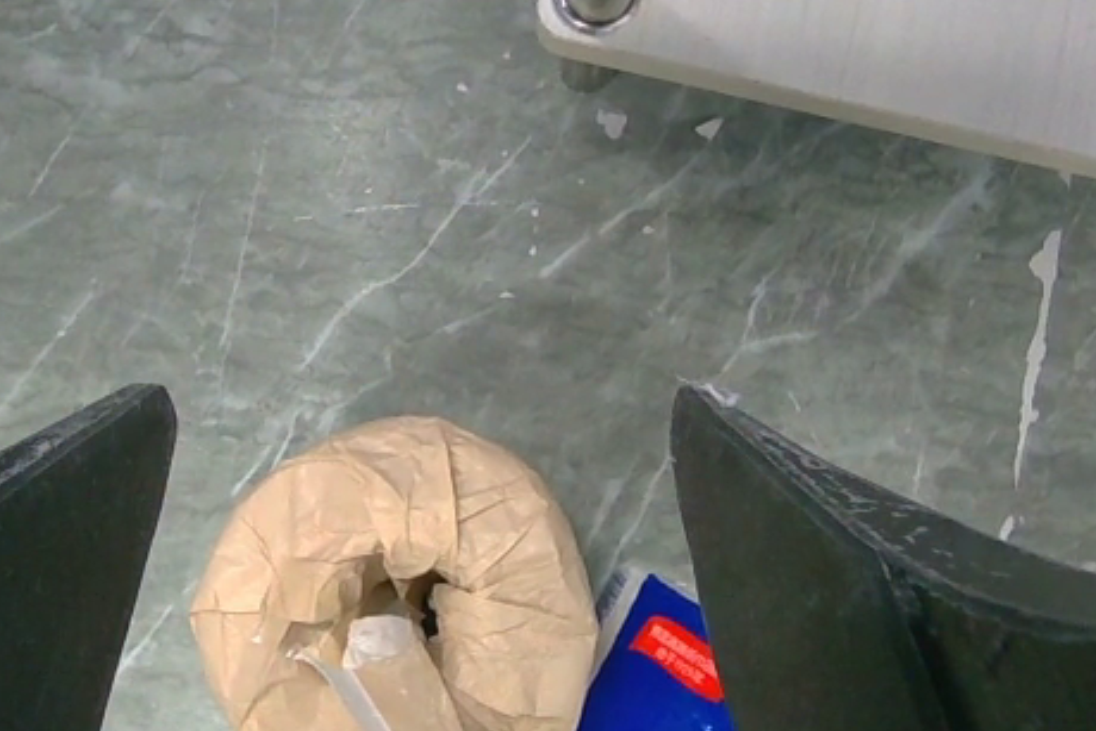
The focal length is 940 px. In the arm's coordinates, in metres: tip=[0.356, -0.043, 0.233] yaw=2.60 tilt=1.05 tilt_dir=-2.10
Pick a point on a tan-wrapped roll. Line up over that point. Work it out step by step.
Tan-wrapped roll: pixel (401, 501)
Where the gripper would land: (476, 431)
Error right in the picture: about -0.019 m
Error up in the picture: about -0.017 m
Picture right, in the arm's axes = (cos(yaw), sin(yaw)) = (cos(2.60), sin(2.60)) = (-0.857, 0.516)
Picture up, in the arm's axes = (-sin(yaw), cos(yaw)) = (-0.516, -0.857)
Move = error right * picture right + error up * picture up = -0.019 * (-0.857, 0.516) + (-0.017) * (-0.516, -0.857) = (0.025, 0.005) m
New position = tip + move = (0.356, -0.043) + (0.025, 0.005) = (0.381, -0.038) m
Length of the move = sqrt(0.025^2 + 0.005^2) = 0.025 m
Already lined up (within 0.02 m)? 0.025 >= 0.02, so no
